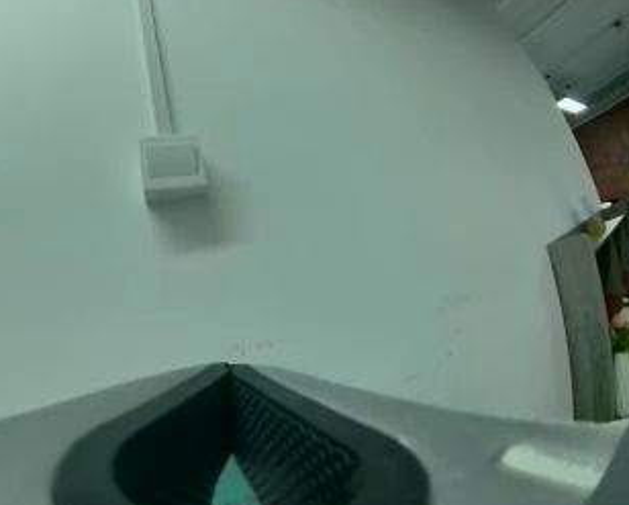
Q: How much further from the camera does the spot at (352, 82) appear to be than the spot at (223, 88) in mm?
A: 157 millimeters
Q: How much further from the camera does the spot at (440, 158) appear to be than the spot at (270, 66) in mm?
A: 178 millimeters
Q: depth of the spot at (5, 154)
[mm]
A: 269 millimeters
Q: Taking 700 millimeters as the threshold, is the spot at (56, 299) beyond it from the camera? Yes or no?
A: no
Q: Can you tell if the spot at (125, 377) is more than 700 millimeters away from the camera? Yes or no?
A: no
